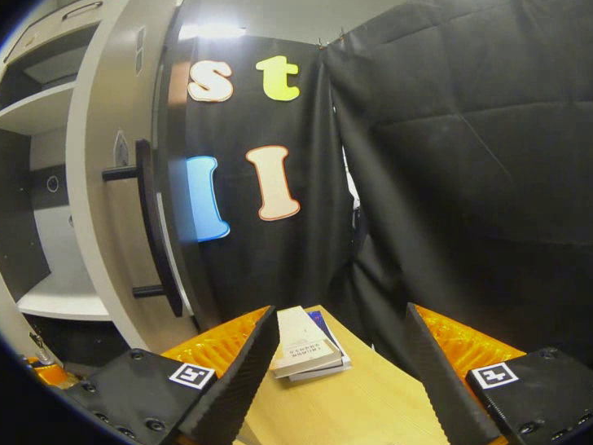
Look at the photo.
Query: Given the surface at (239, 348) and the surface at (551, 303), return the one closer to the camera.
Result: surface at (239, 348)
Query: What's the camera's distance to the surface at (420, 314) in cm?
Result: 12.2
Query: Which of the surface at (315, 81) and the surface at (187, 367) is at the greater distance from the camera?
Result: surface at (315, 81)
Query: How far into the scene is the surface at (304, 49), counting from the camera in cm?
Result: 97.9
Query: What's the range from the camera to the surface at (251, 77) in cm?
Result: 89.4
